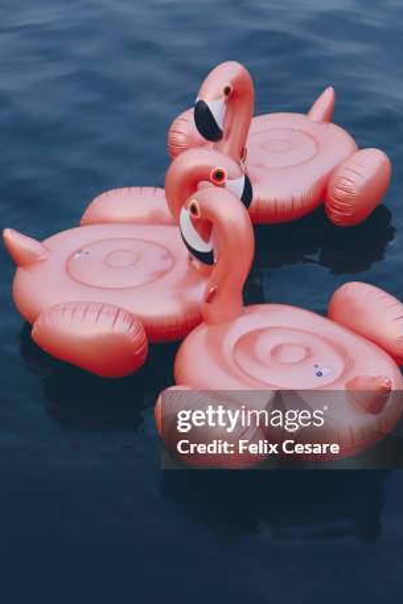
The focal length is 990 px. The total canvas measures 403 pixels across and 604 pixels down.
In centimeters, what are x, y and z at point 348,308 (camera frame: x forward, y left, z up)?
(890, -133, -6)

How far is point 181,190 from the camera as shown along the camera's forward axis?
366 inches

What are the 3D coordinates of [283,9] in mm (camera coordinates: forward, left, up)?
(16205, -1350, 4813)

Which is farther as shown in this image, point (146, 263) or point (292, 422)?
point (146, 263)

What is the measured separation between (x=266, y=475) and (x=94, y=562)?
1.62m

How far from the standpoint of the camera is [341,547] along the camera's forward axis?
7793mm

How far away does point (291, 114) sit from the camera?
39.2 feet

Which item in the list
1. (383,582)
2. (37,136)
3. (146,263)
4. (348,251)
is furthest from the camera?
(37,136)

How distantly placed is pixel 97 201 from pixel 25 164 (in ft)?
8.51

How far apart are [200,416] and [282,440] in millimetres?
703

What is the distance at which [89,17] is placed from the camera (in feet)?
52.6

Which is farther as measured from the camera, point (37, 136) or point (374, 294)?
point (37, 136)

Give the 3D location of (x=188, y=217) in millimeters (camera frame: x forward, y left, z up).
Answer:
(8929, 119, 765)

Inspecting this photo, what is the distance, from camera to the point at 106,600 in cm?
746

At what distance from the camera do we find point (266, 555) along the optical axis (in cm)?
772

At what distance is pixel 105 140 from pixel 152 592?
23.8 ft

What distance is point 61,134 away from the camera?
13.3 m

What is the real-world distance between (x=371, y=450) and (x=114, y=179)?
5553 mm

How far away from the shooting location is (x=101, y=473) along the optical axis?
848cm

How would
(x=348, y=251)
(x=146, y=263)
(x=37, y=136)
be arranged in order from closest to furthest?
(x=146, y=263) → (x=348, y=251) → (x=37, y=136)

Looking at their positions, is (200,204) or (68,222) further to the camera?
(68,222)

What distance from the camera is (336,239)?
11338mm

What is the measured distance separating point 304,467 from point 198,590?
1.38 meters
